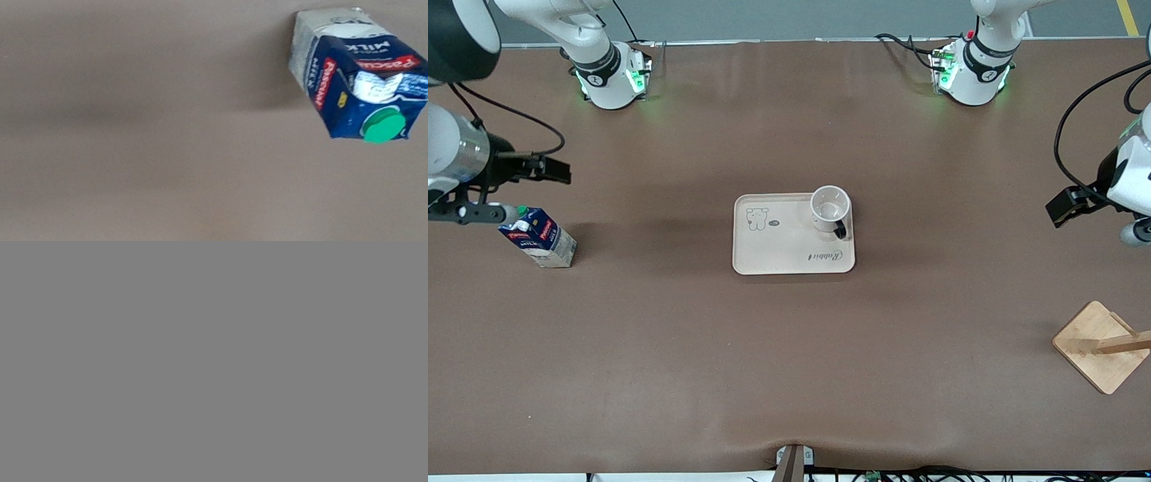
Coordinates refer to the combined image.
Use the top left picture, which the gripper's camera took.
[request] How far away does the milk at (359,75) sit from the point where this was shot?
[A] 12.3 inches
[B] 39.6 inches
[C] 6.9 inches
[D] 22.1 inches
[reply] [A] 12.3 inches
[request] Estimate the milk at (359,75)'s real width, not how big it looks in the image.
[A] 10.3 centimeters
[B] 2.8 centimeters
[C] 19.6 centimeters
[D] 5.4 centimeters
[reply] [A] 10.3 centimeters
